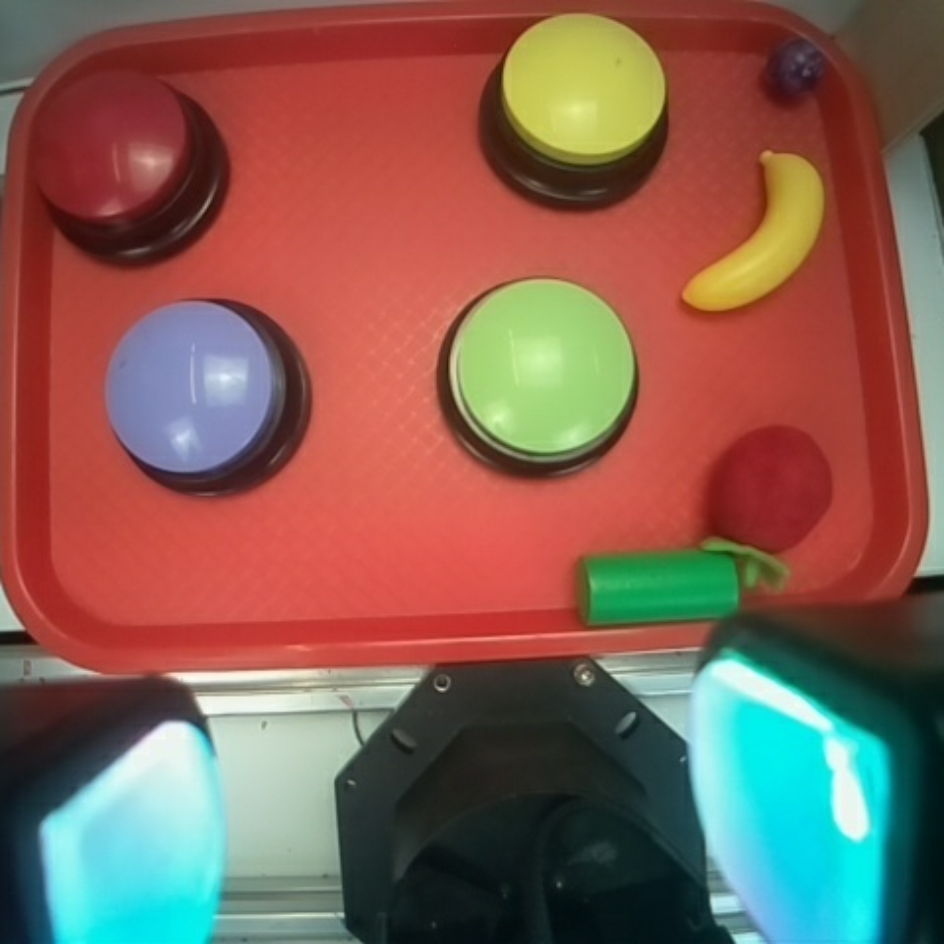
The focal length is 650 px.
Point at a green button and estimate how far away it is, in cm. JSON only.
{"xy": [543, 366], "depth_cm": 25.6}
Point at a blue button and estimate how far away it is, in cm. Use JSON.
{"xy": [197, 390], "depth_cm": 25.6}
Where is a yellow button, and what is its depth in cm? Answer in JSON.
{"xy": [581, 89], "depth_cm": 27.0}
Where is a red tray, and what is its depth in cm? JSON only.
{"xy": [378, 590], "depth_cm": 28.7}
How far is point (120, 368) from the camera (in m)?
0.256
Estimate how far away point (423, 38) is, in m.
0.300
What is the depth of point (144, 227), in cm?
28.0
